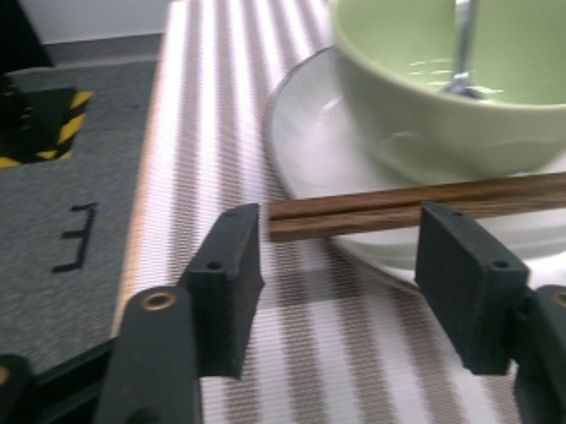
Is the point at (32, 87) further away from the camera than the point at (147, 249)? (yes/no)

yes

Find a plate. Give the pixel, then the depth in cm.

(306, 133), 19.8 cm

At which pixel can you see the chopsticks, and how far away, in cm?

(473, 191), 13.5 cm

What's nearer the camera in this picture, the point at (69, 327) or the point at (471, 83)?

the point at (471, 83)

